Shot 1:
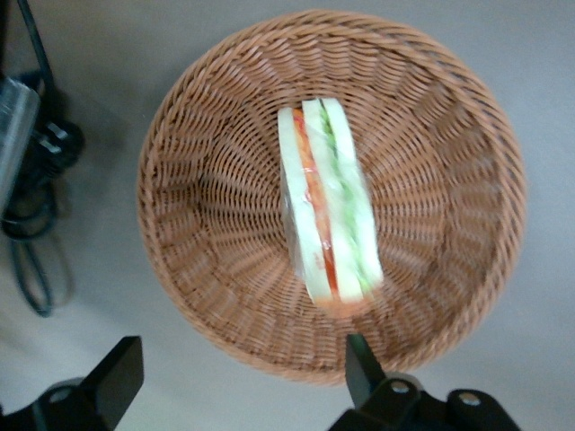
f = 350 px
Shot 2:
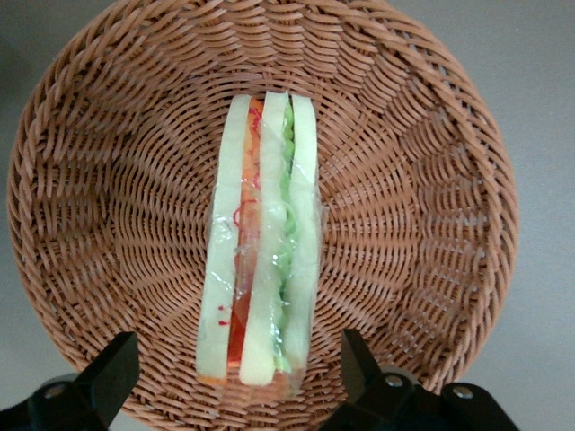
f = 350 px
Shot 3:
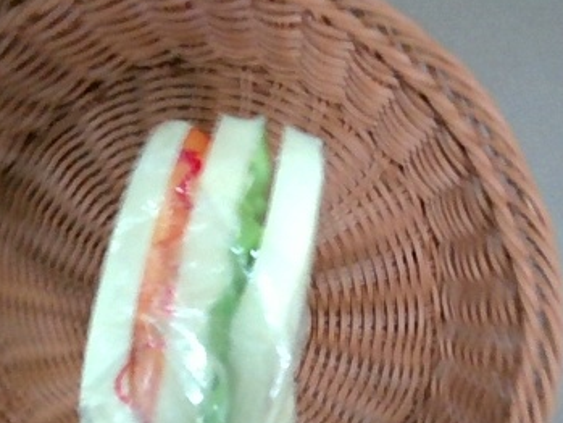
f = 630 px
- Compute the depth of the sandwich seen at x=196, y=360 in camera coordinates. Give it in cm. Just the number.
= 12.8
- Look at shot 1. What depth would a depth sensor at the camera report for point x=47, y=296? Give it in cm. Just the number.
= 38.9
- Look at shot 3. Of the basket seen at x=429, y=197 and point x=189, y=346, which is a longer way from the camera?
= basket seen at x=429, y=197
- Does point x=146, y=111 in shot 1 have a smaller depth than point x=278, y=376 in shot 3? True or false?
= False.
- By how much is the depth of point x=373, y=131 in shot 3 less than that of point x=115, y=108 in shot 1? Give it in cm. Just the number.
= 6.3
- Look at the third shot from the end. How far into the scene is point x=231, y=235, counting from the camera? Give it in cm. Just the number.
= 32.7
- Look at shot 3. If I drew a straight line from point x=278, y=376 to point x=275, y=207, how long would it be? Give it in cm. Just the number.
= 3.8
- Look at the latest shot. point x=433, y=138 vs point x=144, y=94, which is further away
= point x=144, y=94
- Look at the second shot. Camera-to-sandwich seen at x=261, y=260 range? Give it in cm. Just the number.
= 15.1
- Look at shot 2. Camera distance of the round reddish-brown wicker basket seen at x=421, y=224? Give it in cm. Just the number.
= 22.9
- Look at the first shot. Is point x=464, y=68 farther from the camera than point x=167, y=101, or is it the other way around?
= point x=167, y=101
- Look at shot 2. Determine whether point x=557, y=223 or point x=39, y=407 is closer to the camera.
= point x=39, y=407
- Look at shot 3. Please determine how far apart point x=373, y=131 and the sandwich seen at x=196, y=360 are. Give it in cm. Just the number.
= 15.8
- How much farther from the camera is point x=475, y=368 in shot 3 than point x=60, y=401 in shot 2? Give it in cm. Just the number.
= 15.2
